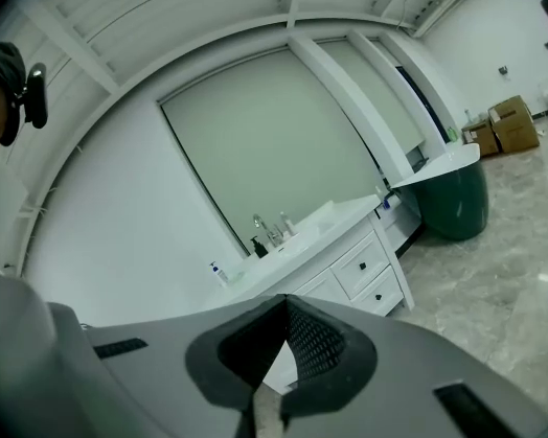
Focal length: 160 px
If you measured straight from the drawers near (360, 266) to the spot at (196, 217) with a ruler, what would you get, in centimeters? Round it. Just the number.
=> 101
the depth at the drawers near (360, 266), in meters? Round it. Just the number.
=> 0.66
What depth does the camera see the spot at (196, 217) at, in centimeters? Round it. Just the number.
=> 101
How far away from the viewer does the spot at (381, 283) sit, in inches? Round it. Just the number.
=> 26
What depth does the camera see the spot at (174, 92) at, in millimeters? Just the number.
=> 1192
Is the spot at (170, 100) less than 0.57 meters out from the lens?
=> nope
